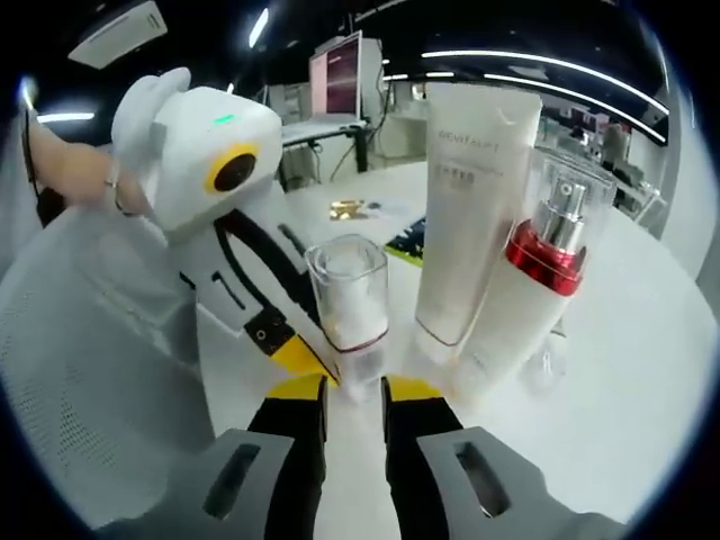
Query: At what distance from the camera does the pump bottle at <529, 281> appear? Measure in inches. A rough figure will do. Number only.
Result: 3
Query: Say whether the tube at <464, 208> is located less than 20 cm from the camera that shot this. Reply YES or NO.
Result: YES
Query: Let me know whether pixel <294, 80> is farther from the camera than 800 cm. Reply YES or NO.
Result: NO
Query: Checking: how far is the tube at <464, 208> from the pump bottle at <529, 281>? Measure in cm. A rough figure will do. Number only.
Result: 5
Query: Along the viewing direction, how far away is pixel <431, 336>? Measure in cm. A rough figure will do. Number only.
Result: 16
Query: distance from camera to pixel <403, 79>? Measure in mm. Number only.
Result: 3702
